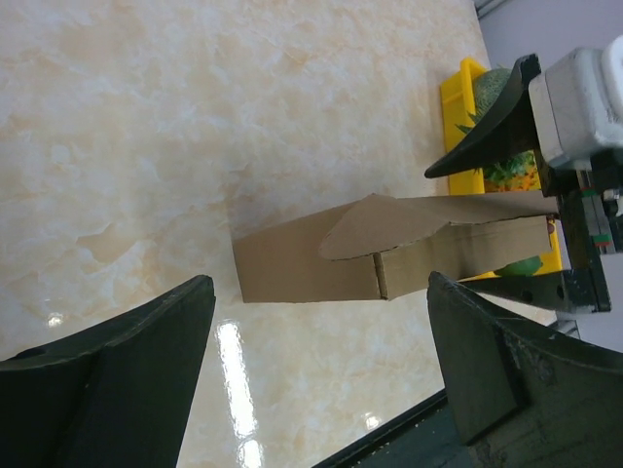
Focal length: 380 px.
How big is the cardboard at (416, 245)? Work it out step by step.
Real size ≈ 31.2 cm
Opposite edges: (234, 252), (549, 240)
Apparent size = √((549 − 234)² + (252 − 240)²) = 315 px
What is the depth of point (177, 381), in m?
0.112
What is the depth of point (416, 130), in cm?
59.7
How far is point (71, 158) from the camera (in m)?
0.303
